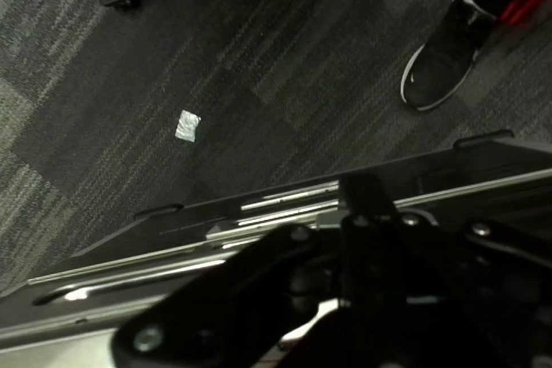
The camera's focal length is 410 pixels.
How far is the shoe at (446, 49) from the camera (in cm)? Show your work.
Physical size: about 10.3 cm
Edges: (429, 38), (471, 67)
Apparent size = sqrt((471 - 429)^2 + (67 - 38)^2) = 51 px
Depth = focal length * physical size / apparent size = 410 * 10.3 / 51 = 82.8 cm
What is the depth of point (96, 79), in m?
0.96
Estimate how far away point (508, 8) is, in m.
0.70
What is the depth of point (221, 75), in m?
0.94
